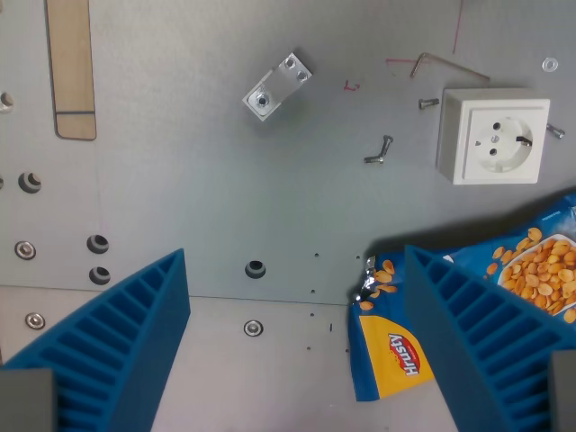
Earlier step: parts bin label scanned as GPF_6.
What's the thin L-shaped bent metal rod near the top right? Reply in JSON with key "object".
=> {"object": "Allen key"}
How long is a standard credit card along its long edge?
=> A standard credit card is about 85.6 mm long.
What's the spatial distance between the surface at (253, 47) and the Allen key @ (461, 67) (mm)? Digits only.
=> 127
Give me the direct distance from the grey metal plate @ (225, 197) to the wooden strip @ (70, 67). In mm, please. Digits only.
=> 122
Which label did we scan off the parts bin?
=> GPF_6
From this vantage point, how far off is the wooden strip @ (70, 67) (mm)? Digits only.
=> 330
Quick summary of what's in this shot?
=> A gripper's two blue ribbed fingers over a grey metal work surface with a wall socket, a blue snack bag, a wooden strip, a small metal bracket and some loose screws.
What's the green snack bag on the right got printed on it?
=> It's blue, not green; nuts and "Hrusty".
